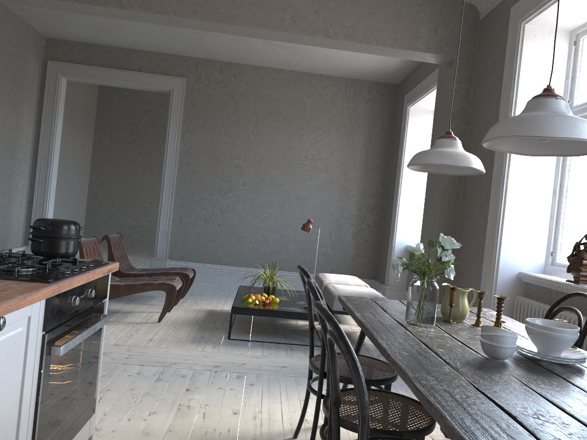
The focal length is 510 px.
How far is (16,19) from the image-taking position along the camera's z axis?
253 inches

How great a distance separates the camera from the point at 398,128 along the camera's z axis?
742 centimetres

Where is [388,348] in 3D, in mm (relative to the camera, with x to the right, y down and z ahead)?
(255, 446, 1761)

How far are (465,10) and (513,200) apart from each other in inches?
79.1

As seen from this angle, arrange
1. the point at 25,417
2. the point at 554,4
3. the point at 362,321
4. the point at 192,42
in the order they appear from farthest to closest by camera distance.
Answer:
the point at 192,42 → the point at 554,4 → the point at 362,321 → the point at 25,417

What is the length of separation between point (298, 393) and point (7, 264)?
2.05 m

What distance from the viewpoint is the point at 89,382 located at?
2108 mm

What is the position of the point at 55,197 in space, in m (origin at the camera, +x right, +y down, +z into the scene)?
(-4.19, -0.36, 8.20)

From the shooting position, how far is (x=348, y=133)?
7.70 m

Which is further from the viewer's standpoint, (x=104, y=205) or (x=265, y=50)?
(x=104, y=205)

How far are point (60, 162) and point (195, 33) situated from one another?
11.4 feet

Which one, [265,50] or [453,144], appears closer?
[453,144]

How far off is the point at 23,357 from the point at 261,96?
6466mm

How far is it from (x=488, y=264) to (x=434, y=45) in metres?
2.11

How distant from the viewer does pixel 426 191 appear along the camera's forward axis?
16.9 feet

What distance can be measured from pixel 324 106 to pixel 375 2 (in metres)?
3.06

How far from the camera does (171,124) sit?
7421mm

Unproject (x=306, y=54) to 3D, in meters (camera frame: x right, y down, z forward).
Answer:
(-0.12, -2.21, 6.80)

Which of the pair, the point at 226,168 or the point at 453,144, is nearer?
the point at 453,144

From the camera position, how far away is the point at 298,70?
7.60m

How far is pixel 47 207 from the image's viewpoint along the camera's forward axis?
287 inches

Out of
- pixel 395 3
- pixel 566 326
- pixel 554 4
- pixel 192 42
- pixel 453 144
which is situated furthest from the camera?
pixel 192 42

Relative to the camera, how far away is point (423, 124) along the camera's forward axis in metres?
6.93
